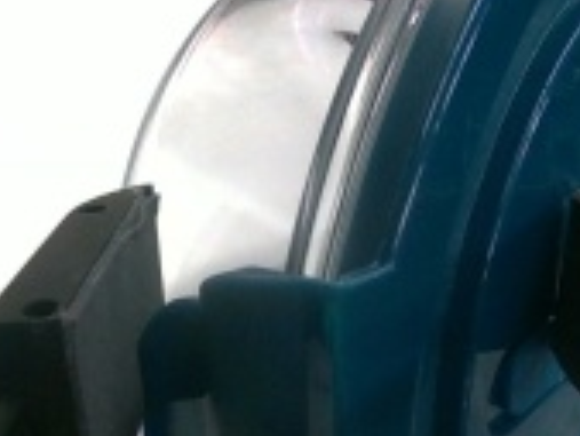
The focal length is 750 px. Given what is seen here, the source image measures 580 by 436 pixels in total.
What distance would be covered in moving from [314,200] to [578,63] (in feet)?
0.15

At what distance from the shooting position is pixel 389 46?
0.284ft

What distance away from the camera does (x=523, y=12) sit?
9.2cm

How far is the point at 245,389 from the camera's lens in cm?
8.0

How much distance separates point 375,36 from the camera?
0.290ft

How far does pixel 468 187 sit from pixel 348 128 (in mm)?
16

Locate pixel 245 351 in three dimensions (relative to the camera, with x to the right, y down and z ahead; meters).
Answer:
(-0.005, 0.014, 0.079)

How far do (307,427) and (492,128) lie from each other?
41 millimetres

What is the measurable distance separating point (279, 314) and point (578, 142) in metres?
0.06

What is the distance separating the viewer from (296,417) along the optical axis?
0.08 metres

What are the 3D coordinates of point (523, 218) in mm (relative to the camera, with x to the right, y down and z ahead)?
(31, 0, 98)

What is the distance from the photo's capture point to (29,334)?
72 mm

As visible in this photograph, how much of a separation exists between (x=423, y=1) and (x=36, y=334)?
0.06m

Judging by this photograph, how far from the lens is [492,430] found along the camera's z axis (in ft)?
0.34

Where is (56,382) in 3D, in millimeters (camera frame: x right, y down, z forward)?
(-23, 16, 72)

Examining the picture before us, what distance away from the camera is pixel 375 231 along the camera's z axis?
81 millimetres

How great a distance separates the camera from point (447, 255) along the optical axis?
0.09 m
